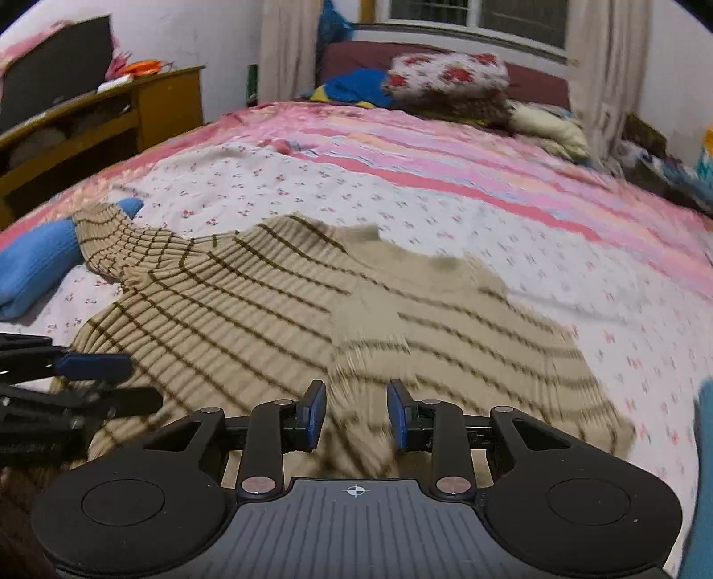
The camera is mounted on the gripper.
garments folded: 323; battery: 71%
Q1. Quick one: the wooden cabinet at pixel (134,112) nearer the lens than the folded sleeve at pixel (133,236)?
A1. no

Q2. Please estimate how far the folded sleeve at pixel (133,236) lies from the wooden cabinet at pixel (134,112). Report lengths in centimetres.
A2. about 109.7 cm

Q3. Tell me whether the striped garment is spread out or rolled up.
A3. Mostly spread out

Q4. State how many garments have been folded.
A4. 323 garments have been folded.

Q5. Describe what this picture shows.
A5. A black robot gripper with blue-tipped fingers faces a beige garment with dark stripes lying on a bed, with pillows, curtains and a wooden piece of furniture in the background.

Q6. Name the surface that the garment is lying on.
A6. It is lying on a bed covered with a white floral-patterned sheet.

